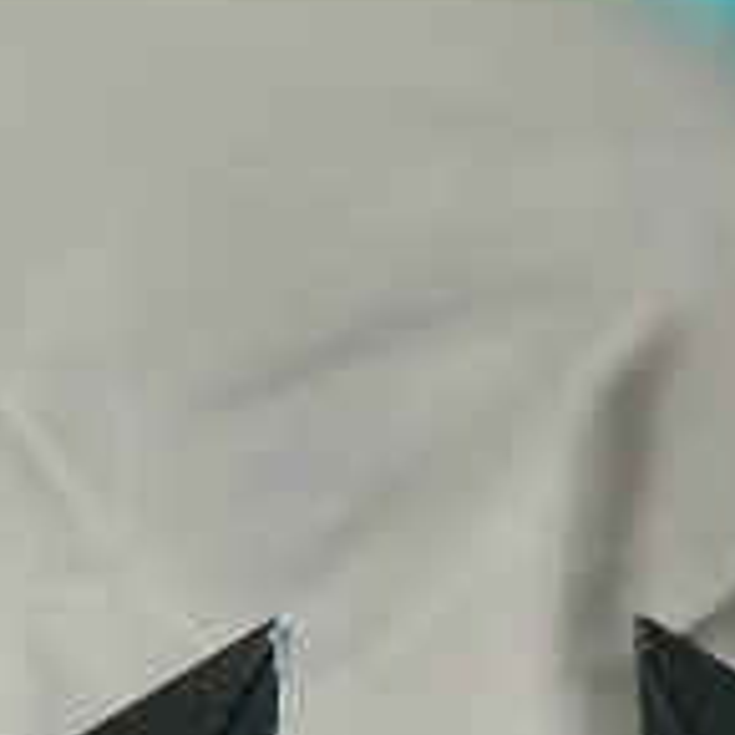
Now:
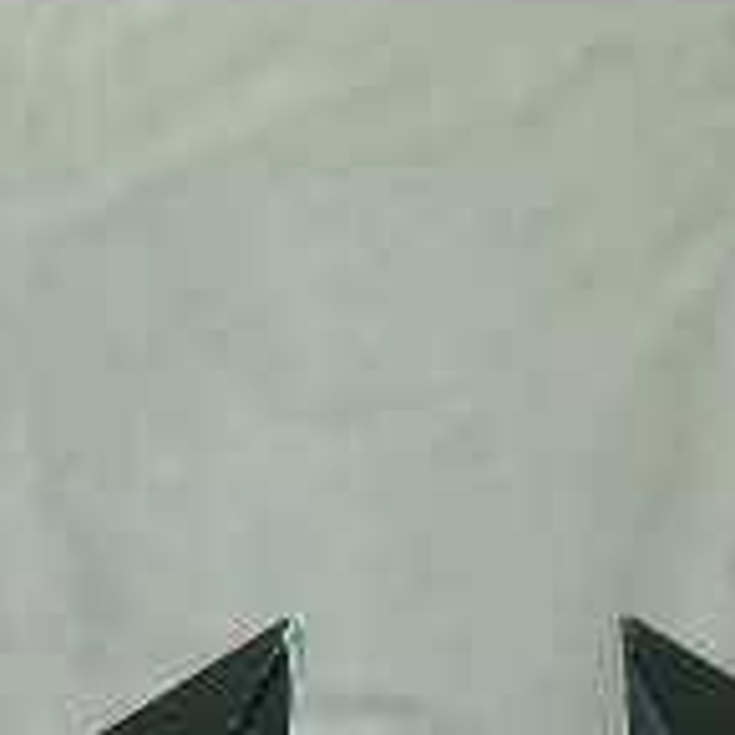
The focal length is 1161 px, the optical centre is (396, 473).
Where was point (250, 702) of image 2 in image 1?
on the gripper
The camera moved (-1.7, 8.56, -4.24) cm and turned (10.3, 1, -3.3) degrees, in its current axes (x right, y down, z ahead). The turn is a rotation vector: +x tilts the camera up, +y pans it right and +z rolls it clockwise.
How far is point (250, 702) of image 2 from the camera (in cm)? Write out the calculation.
Same point in image 1: it moves with the camera, so can't triangulate
Depth by eye: about 13.8 cm
